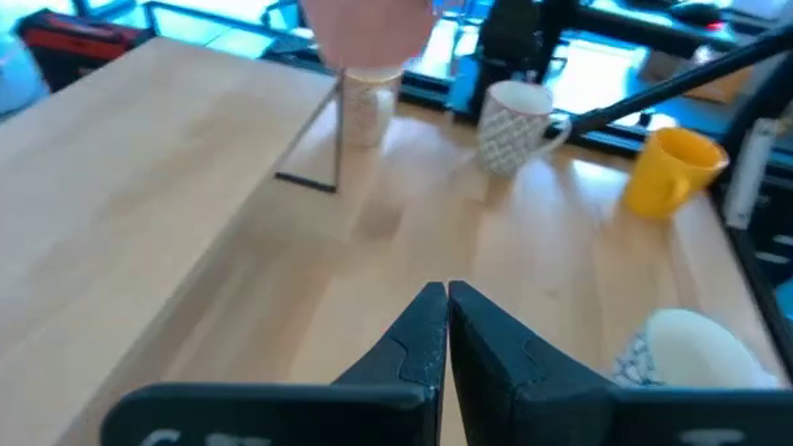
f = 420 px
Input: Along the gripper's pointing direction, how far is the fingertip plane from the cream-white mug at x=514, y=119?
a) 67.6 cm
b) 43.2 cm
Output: b)
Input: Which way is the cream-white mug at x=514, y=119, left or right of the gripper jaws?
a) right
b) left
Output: a)
